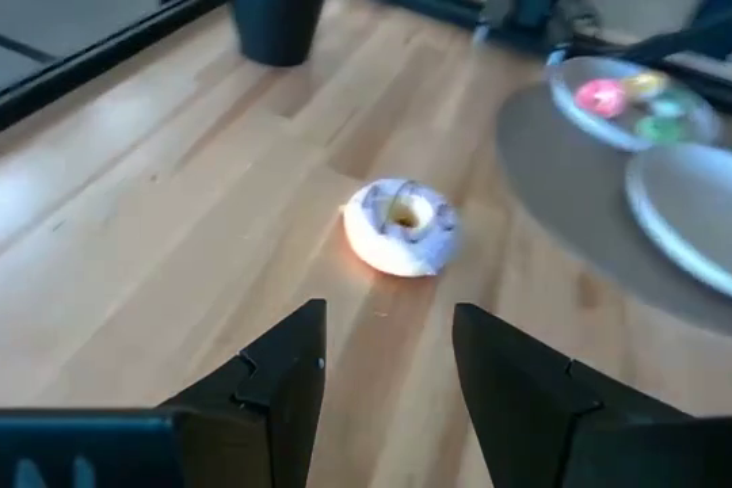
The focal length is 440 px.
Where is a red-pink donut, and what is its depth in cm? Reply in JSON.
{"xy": [602, 99], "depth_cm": 51.1}
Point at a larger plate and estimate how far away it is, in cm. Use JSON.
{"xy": [706, 195], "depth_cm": 44.5}
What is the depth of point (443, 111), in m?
0.489
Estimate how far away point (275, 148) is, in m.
0.403
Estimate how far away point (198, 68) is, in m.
0.470
